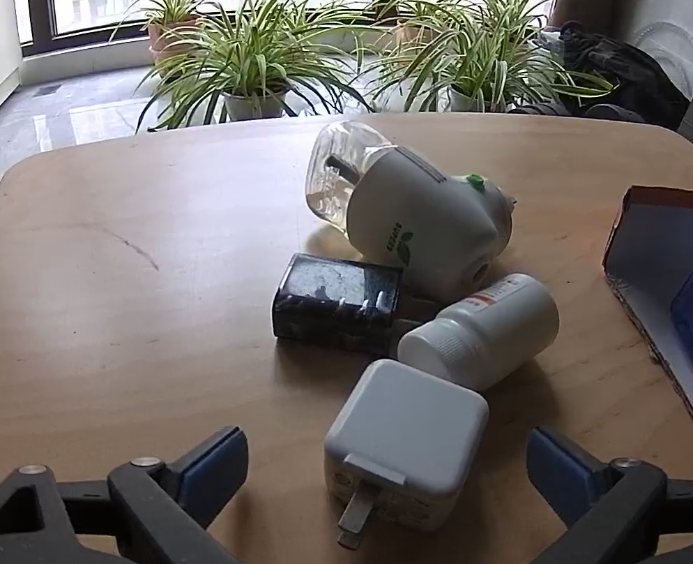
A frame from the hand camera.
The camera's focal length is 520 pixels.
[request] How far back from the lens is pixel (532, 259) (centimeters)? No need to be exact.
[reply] 24 cm
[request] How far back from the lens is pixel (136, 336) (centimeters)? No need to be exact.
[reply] 19 cm
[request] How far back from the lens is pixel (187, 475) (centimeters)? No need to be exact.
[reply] 11 cm
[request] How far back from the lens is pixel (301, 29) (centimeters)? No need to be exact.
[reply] 108 cm
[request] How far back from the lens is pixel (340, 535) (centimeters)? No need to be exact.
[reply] 13 cm
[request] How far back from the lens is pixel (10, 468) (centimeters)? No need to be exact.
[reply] 14 cm
